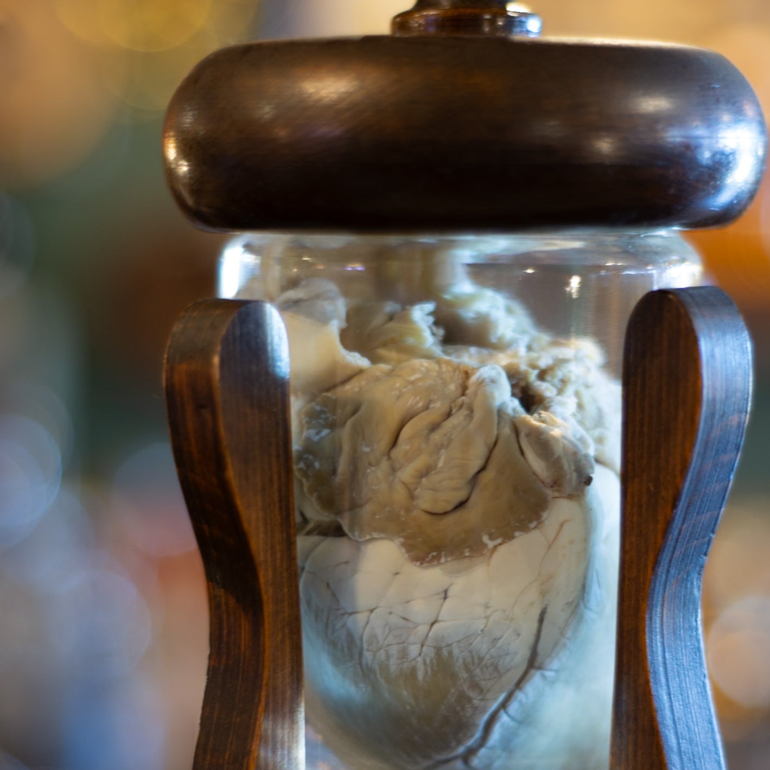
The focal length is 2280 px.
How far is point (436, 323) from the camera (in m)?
0.61
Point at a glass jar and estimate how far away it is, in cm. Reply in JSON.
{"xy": [459, 552], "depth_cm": 60.0}
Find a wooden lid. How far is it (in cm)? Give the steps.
Pixel: (462, 137)
Opposite edges: (165, 137), (764, 132)
Span in the image = sqrt((764 - 165)**2 + (137 - 132)**2) = 599 px
True span ~ 14.9 cm
Distance from the camera = focal length * true span / span in the image = 2280 * 14.9 / 599 = 56.7 cm
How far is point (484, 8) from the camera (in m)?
0.59
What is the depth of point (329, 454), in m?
0.61
